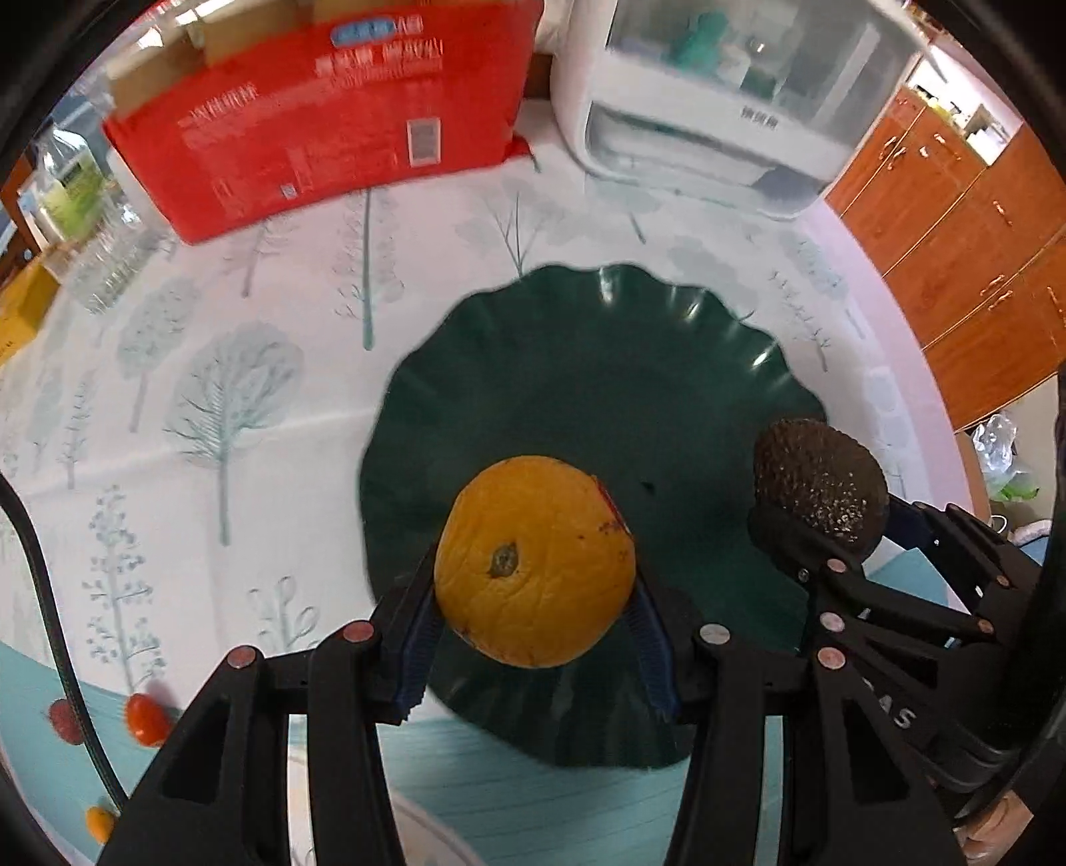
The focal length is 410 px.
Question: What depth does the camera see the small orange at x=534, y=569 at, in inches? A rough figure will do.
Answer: 3 inches

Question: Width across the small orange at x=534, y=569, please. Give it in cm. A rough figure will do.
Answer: 5 centimetres

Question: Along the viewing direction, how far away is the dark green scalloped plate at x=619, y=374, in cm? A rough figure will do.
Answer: 20 centimetres

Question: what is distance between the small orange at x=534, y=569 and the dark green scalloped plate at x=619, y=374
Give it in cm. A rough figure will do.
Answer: 14 centimetres

